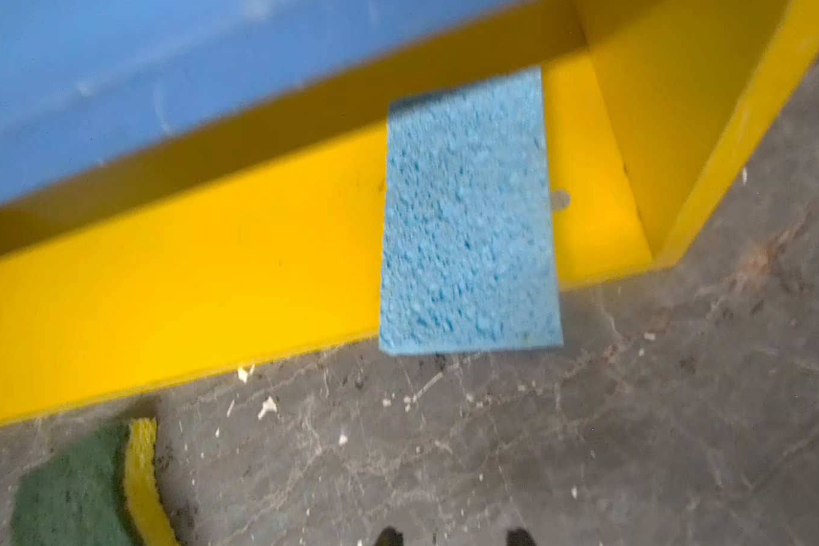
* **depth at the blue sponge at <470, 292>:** 0.166 m
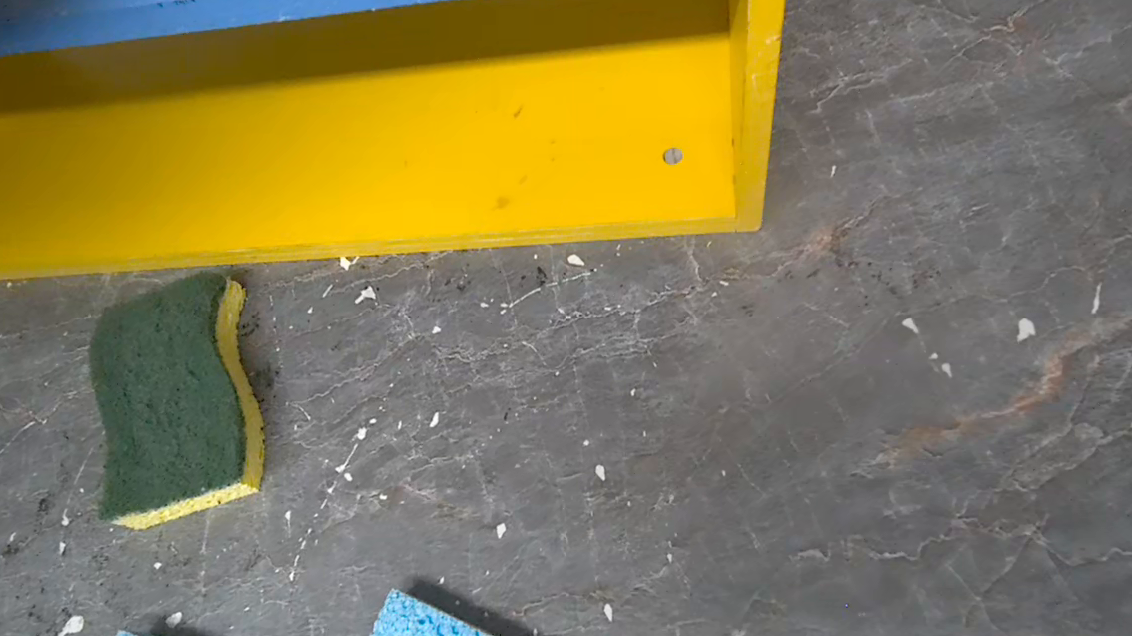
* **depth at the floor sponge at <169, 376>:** 0.322 m
